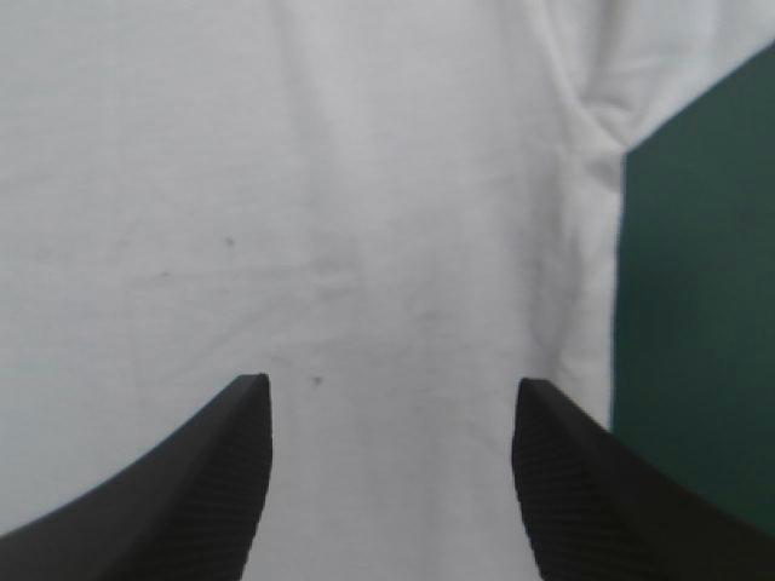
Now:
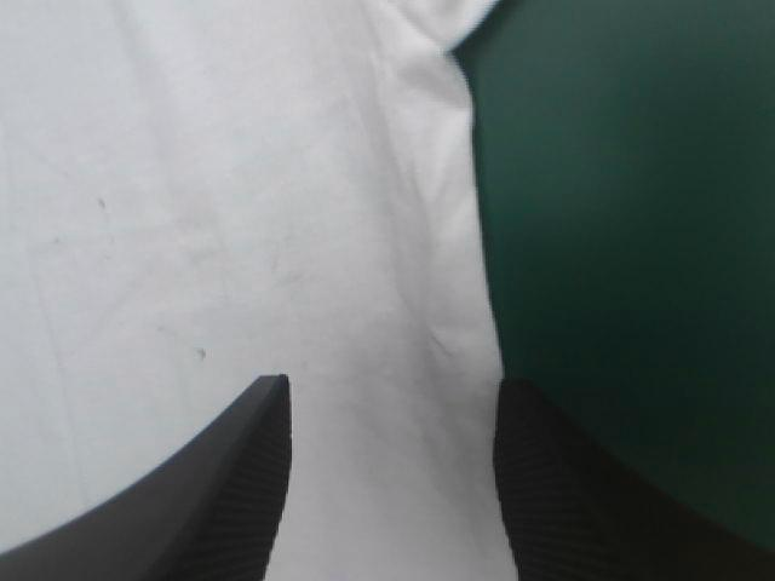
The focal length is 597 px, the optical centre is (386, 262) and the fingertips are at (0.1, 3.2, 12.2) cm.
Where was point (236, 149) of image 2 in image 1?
[393, 206]
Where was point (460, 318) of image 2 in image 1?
[588, 352]
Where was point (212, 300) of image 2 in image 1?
[338, 334]
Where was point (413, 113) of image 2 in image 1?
[586, 194]
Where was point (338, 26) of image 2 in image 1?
[527, 120]
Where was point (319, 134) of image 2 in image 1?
[480, 200]
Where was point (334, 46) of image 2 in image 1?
[517, 134]
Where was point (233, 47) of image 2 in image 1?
[410, 123]
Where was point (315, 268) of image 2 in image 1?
[452, 308]
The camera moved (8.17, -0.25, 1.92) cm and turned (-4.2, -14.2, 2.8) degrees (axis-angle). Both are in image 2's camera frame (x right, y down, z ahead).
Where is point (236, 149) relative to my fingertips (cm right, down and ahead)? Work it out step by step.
In image 1: (393, 206)
Lens distortion: small
Without the rotation = (393, 206) rotated by (4.2, 14.2, -2.8) degrees = (541, 155)
Parallax in x = 541 - 236 = 305 px
Pixels from centre = 541 - 386 = 155 px
Depth = (focal length · move right - pixels from centre · move ahead) / parallax = (597 · 8.17 - 155 · 1.92) / 305 = (4877.49 - 297.6) / 305 = 4579.89 / 305 = 15.0 cm
Right of the camera = (x - centre x) · depth / focal length = (236 - 386) · 15.0 / 597 = -3.8 cm
Down from the camera = (y - centre y) · depth / focal length = (149 - 262) · 15.0 / 597 = -2.8 cm
Offset = (right, down, depth) - fingertips = (-3.8, -2.8, 15.0) - (0.1, 3.2, 12.2) = (-3.9, -6.0, 2.8) cm
Between the fingers? no
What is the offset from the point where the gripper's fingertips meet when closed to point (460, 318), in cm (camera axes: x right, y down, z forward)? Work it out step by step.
In image 1: (588, 352)
Lens distortion: small
Without the rotation = (588, 352) rotated by (4.2, 14.2, -2.8) degrees = (773, 301)
Parallax in x = 773 - 460 = 313 px
Pixels from centre = 773 - 386 = 387 px
Depth = (focal length · move right - pixels from centre · move ahead) / parallax = (597 · 8.17 - 387 · 1.92) / 313 = (4877.49 - 743.04) / 313 = 4134.45 / 313 = 13.2 cm
Right of the camera = (x - centre x) · depth / focal length = (460 - 386) · 13.2 / 597 = 1.6 cm
Down from the camera = (y - centre y) · depth / focal length = (318 - 262) · 13.2 / 597 = 1.2 cm
Offset = (right, down, depth) - fingertips = (1.6, 1.2, 13.2) - (0.1, 3.2, 12.2) = (1.5, -2.0, 1.0) cm
Between the fingers? no
